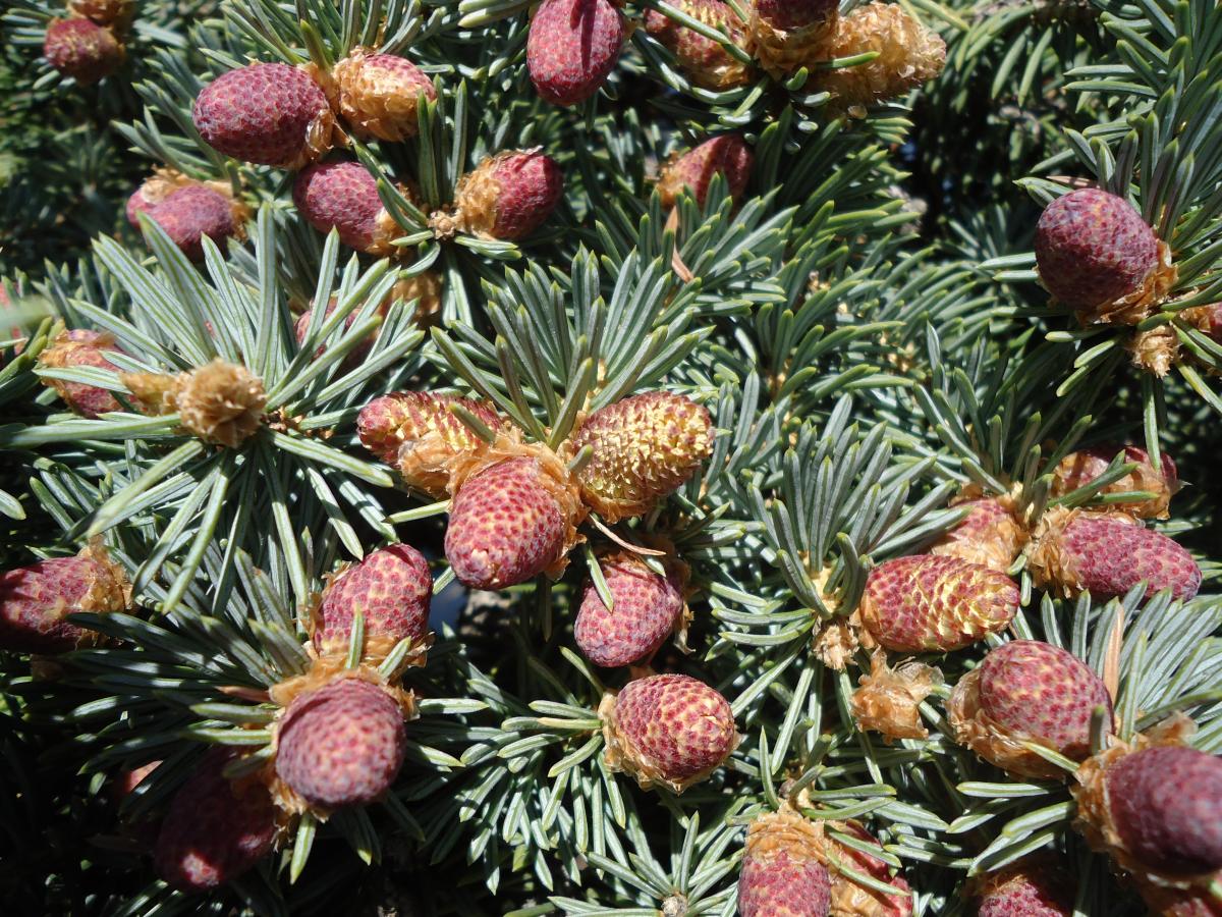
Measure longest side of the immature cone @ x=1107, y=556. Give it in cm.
2.1 centimeters

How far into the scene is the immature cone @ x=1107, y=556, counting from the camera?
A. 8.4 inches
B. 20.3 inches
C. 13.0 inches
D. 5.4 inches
D.

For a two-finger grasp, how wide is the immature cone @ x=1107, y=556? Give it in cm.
1.0 centimeters

